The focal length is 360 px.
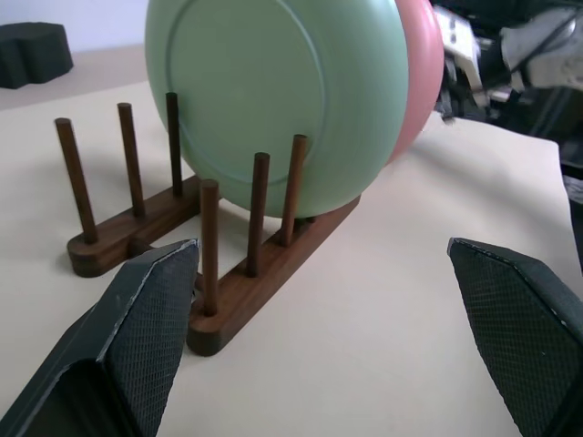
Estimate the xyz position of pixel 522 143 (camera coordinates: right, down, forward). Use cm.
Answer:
(33.9, -11.3, 53.3)

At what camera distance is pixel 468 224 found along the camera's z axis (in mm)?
323

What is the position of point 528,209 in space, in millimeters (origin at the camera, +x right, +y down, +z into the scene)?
(236, -10, 361)

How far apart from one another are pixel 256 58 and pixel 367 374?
0.611 feet

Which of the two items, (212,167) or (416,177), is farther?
(416,177)

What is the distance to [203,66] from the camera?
23.4 cm

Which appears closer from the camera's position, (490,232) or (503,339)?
(503,339)

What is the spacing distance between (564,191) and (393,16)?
0.350 meters

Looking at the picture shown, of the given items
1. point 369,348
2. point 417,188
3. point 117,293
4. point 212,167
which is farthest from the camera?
point 417,188

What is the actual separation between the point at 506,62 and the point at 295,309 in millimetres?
342

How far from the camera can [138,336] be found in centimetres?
6.6

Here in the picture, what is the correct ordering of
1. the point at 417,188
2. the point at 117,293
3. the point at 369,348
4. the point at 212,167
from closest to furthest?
the point at 117,293 → the point at 369,348 → the point at 212,167 → the point at 417,188

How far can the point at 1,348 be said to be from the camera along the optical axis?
17.2 centimetres

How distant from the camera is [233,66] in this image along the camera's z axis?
222 millimetres

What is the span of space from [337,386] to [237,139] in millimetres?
165

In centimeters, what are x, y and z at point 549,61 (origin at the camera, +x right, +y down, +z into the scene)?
(24.8, -15.4, 34.8)

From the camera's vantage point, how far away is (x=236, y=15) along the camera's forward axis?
20.5 cm

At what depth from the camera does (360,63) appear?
0.185 metres

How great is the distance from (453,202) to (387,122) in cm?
18.4

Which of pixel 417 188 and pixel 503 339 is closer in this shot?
pixel 503 339

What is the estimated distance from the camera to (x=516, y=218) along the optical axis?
0.342 meters

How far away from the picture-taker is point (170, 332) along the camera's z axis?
0.079 metres

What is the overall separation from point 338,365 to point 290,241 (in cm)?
8.9
